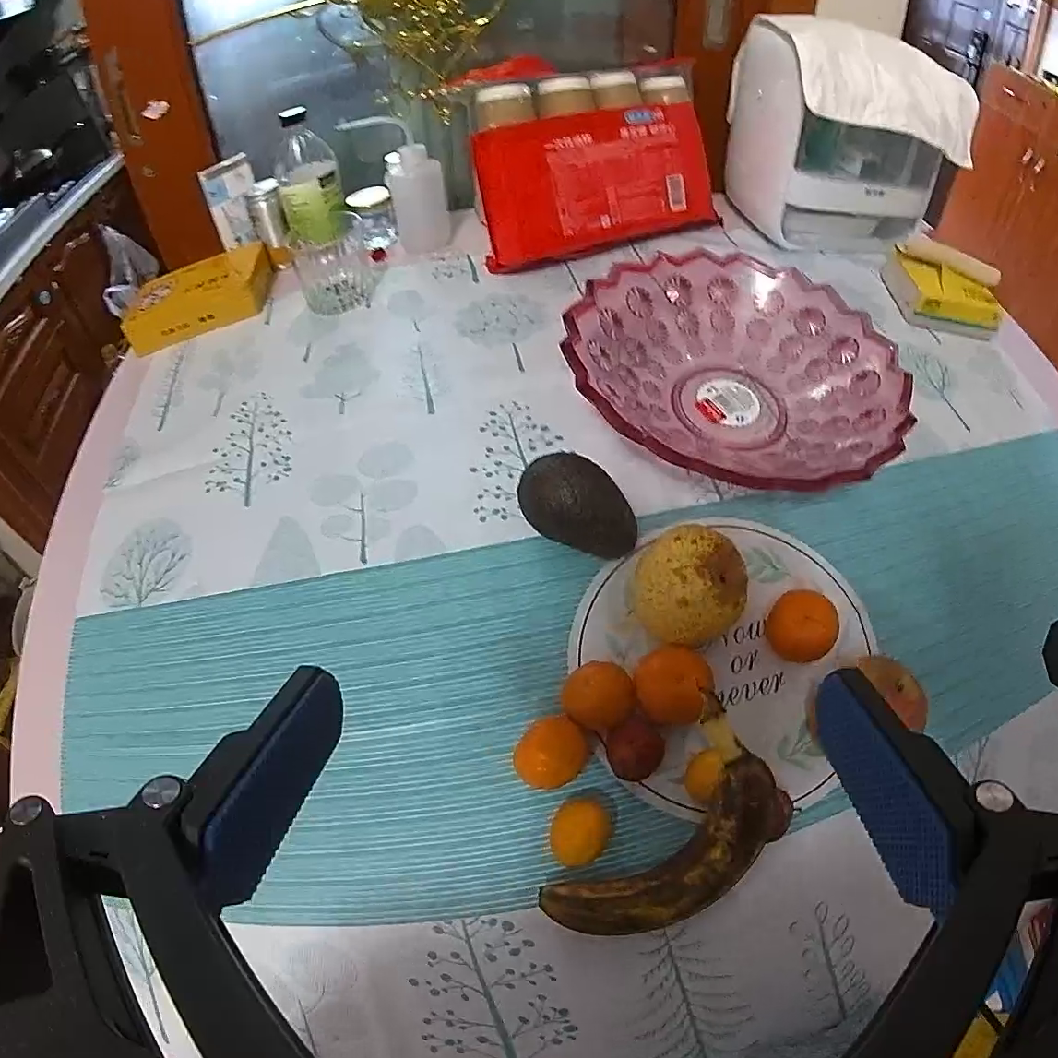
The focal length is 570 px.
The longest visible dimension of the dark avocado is 79 mm.
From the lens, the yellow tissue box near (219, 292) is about 506 mm away.
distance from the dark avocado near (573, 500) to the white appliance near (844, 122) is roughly 497 mm
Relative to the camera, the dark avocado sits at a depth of 347 mm.
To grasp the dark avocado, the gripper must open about 54 mm.
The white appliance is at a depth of 436 mm.
